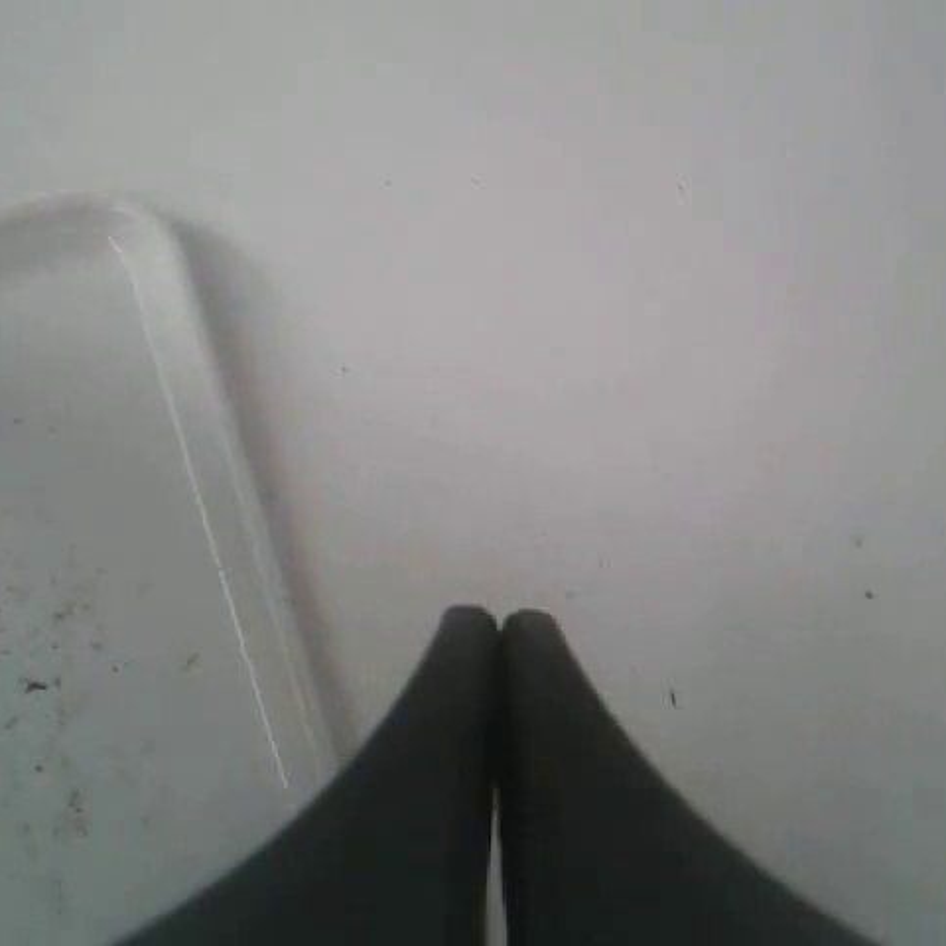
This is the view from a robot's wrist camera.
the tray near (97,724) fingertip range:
21.5 centimeters
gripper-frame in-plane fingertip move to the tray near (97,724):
11.7 centimeters to the left; 11.1 centimeters down
